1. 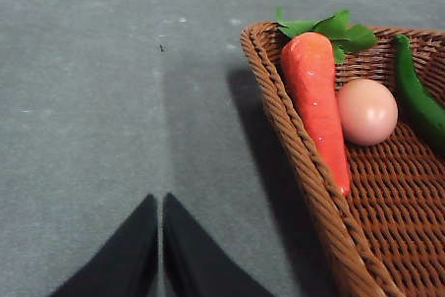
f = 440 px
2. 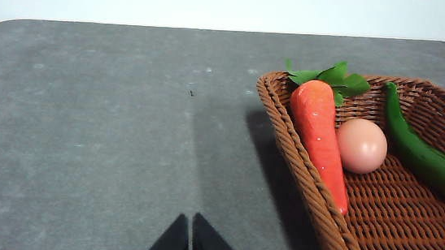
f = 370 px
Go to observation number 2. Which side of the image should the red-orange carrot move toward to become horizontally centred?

left

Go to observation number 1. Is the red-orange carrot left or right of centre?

right

